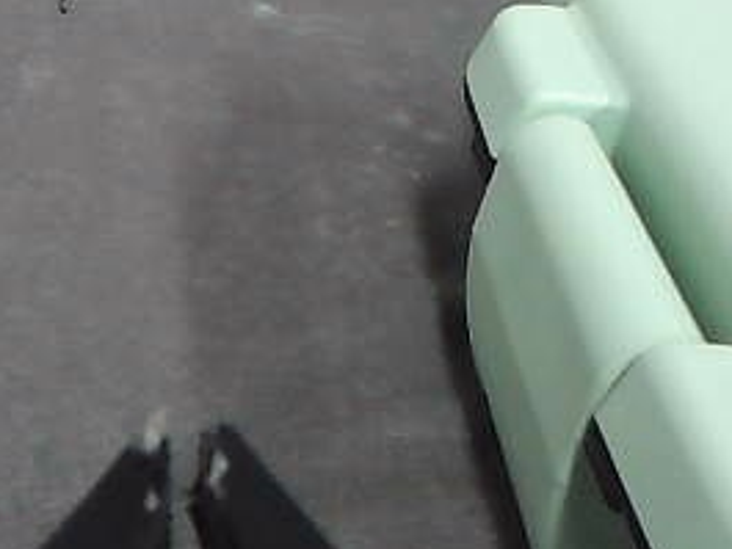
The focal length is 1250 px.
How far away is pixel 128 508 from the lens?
10.2cm

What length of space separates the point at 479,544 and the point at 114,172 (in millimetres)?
153

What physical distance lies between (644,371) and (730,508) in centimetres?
3.1

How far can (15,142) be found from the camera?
1.185 ft

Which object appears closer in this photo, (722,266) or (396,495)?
(722,266)

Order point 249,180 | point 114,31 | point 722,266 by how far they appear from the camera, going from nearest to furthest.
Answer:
point 722,266 < point 249,180 < point 114,31

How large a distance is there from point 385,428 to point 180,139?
12.7 centimetres

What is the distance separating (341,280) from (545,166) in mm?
86

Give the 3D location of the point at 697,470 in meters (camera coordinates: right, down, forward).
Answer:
(0.049, 0.029, 0.202)

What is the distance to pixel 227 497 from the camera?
0.104m

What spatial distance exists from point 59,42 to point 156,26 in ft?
0.125

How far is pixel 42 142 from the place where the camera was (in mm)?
364

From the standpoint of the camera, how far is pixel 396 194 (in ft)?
1.242

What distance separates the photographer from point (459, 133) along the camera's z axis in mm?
414

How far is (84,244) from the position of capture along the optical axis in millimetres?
330

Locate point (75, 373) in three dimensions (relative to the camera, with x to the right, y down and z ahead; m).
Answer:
(-0.068, 0.024, 0.292)

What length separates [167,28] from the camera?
434 millimetres

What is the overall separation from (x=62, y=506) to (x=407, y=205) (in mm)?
153

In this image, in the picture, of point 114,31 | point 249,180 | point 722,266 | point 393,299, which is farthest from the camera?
point 114,31

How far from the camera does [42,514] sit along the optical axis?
0.258m

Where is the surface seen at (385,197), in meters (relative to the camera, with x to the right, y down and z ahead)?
(0.006, -0.023, 0.376)

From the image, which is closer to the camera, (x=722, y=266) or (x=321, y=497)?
(x=722, y=266)

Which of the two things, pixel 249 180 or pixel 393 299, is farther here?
pixel 249 180
